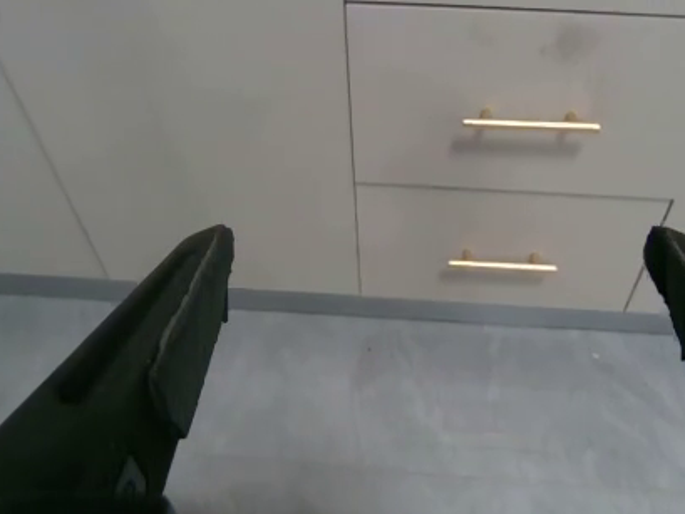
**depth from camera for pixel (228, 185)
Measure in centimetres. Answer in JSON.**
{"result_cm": 75.4}

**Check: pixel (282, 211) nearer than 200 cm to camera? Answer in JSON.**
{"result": true}

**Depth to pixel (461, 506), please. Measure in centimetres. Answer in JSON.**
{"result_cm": 72.9}

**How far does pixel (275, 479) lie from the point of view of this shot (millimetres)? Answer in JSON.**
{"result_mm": 762}

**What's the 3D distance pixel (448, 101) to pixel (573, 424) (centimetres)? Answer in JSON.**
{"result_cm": 51.6}

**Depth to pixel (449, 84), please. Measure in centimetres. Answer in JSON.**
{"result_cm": 59.9}

